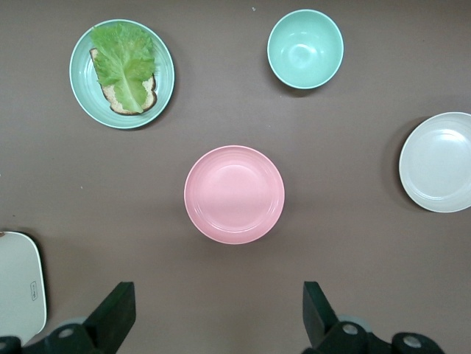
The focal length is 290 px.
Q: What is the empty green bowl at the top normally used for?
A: Holding food
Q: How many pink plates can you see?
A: One
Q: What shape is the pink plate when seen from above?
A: Round
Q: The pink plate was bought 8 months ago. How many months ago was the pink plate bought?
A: The pink plate was bought 8 months ago.
